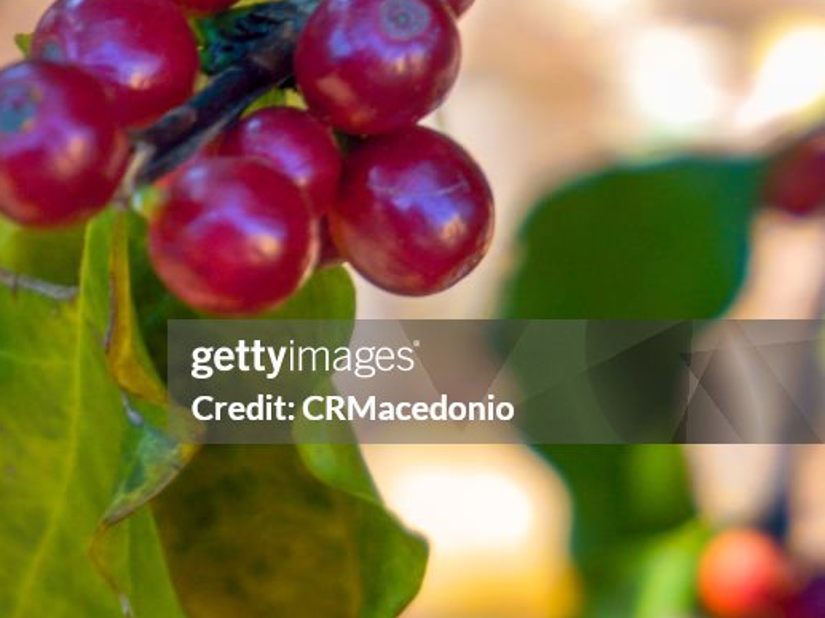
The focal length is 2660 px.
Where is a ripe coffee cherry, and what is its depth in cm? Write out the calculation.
Location: (45, 144)
Endpoints: (2, 69), (86, 216)
Size in pixels = √((86 − 2)² + (216 − 69)²) = 169 px
Actual size ≈ 1.2 cm
Depth = focal length × actual size / size in pixels = 2660 × 1.2 / 169 = 18.9 cm
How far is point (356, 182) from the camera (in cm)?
20.7
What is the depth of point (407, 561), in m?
0.218
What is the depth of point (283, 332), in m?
0.234
